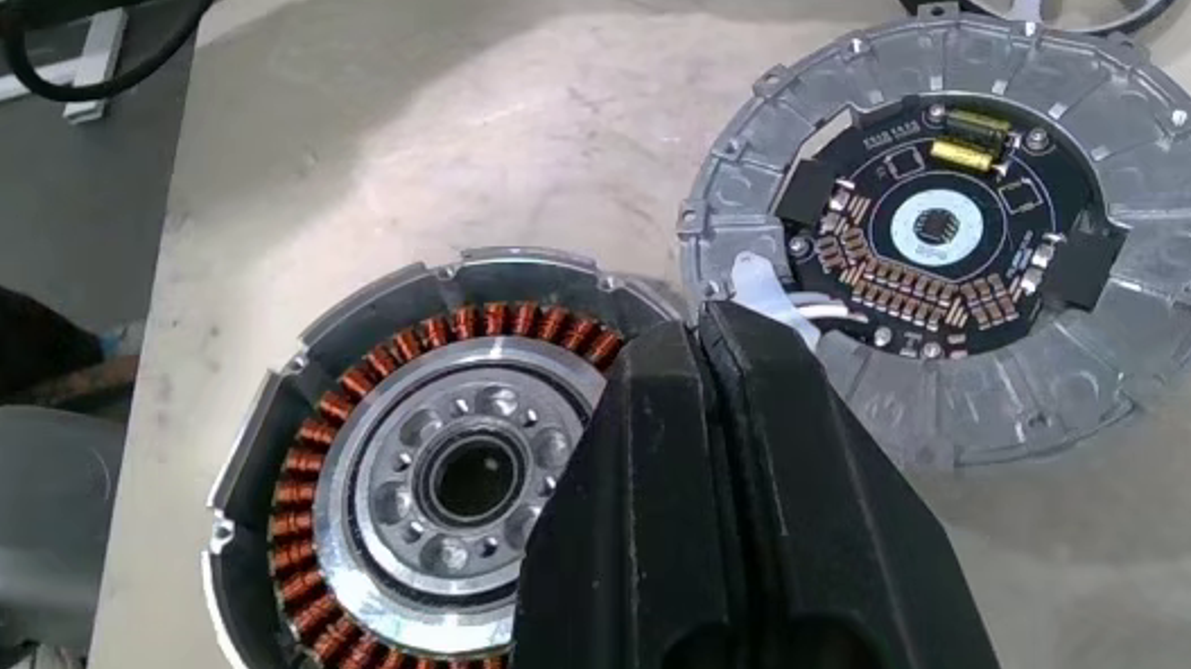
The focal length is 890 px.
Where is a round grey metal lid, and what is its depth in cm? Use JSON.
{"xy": [1088, 367], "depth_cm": 13.9}
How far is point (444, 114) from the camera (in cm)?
25.7
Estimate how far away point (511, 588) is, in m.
0.148
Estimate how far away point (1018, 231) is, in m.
0.156
